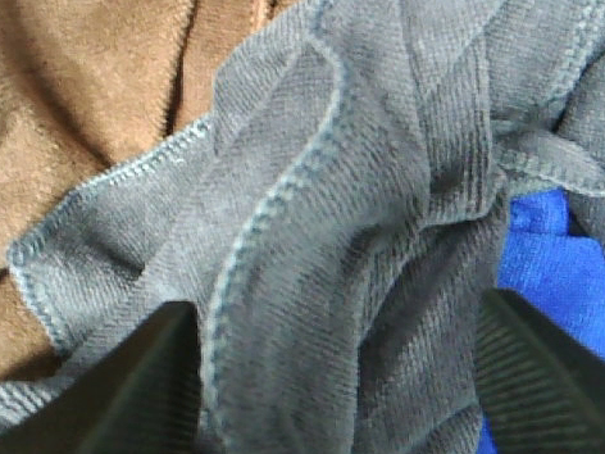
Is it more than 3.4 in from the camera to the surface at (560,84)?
yes

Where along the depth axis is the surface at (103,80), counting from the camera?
about 0.161 m

